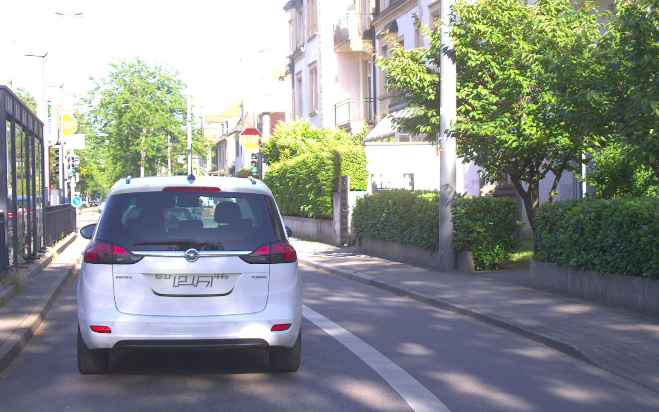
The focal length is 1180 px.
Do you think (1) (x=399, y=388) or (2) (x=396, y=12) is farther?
(2) (x=396, y=12)

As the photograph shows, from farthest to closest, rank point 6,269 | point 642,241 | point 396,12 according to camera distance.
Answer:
point 396,12 → point 6,269 → point 642,241

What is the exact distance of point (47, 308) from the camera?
14.1m

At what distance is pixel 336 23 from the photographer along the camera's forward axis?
5254 centimetres

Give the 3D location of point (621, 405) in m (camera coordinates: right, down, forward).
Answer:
(2.13, 1.46, 8.52)

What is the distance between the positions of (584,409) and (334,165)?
2392cm

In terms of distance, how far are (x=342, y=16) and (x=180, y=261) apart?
1769 inches

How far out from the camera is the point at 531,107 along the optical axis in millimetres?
20063

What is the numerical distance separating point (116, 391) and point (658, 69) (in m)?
8.94

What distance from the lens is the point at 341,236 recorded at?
105 feet

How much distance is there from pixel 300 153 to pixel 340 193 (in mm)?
10661

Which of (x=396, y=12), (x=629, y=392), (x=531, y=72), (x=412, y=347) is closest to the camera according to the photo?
(x=629, y=392)

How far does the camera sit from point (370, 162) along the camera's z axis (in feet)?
103

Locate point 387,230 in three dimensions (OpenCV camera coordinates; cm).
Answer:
(134, 63, 2620)

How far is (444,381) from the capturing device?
9.51 m

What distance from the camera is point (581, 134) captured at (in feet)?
66.1

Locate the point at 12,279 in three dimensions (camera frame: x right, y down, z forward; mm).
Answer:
(-4248, 1037, 15873)

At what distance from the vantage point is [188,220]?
29.0 feet

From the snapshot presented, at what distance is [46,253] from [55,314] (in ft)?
24.8

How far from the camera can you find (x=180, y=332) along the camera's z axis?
867cm

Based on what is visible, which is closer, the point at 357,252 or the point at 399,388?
the point at 399,388

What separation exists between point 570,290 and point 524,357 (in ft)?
16.6

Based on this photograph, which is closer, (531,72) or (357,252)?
(531,72)
